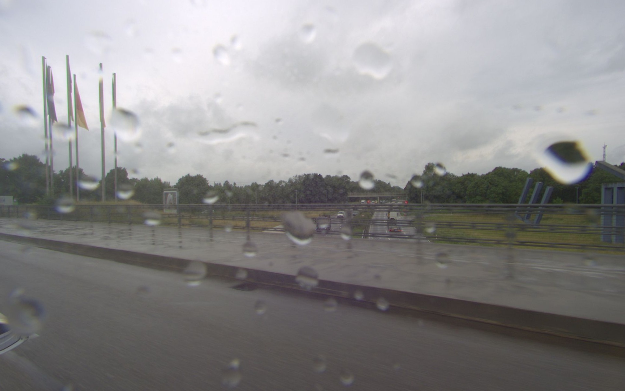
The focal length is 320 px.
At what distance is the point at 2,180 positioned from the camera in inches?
2611

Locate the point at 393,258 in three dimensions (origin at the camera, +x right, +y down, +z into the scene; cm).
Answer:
(175, 119, 697)

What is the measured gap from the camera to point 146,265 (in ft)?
25.5

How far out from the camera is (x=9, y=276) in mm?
6620

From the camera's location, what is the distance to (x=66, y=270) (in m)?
7.06

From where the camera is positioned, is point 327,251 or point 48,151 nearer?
point 327,251

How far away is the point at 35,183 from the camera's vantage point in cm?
7678

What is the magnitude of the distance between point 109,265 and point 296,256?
14.7 feet

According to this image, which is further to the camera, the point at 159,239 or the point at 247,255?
the point at 159,239

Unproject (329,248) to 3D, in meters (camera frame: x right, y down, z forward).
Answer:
(0.43, 1.17, 8.21)

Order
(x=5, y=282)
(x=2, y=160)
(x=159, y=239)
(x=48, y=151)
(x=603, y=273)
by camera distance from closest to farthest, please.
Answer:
(x=603, y=273), (x=5, y=282), (x=159, y=239), (x=48, y=151), (x=2, y=160)

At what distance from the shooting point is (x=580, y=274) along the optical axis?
17.7ft

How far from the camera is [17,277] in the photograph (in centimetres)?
645

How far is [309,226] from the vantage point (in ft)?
35.9

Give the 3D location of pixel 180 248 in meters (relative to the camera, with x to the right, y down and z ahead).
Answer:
(-3.61, 1.24, 8.75)

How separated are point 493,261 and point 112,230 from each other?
46.4 ft

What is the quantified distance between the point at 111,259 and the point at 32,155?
316ft

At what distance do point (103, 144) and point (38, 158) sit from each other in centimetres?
5213

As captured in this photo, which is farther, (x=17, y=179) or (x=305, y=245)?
(x=17, y=179)

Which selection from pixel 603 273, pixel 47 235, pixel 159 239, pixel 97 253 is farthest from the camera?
pixel 47 235

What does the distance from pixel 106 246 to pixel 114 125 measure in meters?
47.2

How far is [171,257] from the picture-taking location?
7645 millimetres

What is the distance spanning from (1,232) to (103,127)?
3528cm
